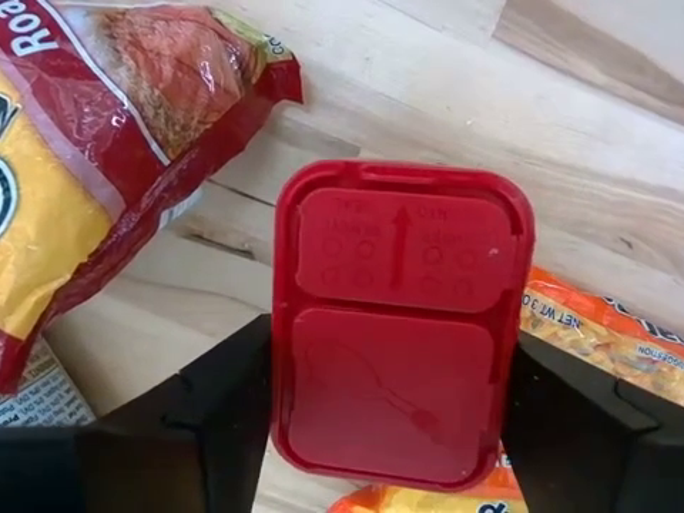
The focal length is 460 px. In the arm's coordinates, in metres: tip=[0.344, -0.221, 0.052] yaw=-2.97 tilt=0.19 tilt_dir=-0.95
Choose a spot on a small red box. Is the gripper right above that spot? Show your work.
Small red box: at (398, 335)
Going straight down, the gripper lands at: (383, 336)
Offset right in the image ≈ 0.003 m
Offset up in the image ≈ 0.009 m
Image right, in the arm's axes = (cos(yaw), sin(yaw)) = (cos(-2.97), sin(-2.97)) = (-0.985, -0.171)
Image up, in the arm's axes = (-sin(yaw), cos(yaw)) = (0.171, -0.985)
Move = offset right × image right + offset up × image up = 0.003 × (-0.985, -0.171) + 0.009 × (0.171, -0.985) = (-0.001, -0.009) m
Goal = tip + move = (0.344, -0.221) + (-0.001, -0.009) = (0.343, -0.230) m
Distance to move = √((-0.001)² + (-0.009)²) = 0.009 m
Lined up (within 0.02 m)? 0.009 < 0.02, so yes
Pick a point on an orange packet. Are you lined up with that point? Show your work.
Orange packet: at (654, 355)
Going straight down, the gripper lands at: (383, 336)
Offset right in the image ≈ 0.089 m
Offset up in the image ≈ -0.020 m
Image right, in the arm's axes = (cos(yaw), sin(yaw)) = (cos(-2.97), sin(-2.97)) = (-0.985, -0.171)
Image up, in the arm's axes = (-sin(yaw), cos(yaw)) = (0.171, -0.985)
Move = offset right × image right + offset up × image up = 0.089 × (-0.985, -0.171) + (-0.020) × (0.171, -0.985) = (-0.091, 0.004) m
Goal = tip + move = (0.344, -0.221) + (-0.091, 0.004) = (0.253, -0.217) m
Distance to move = √((-0.091)² + 0.004²) = 0.091 m
Lined up (within 0.02 m)? 0.091 ≥ 0.02, so no
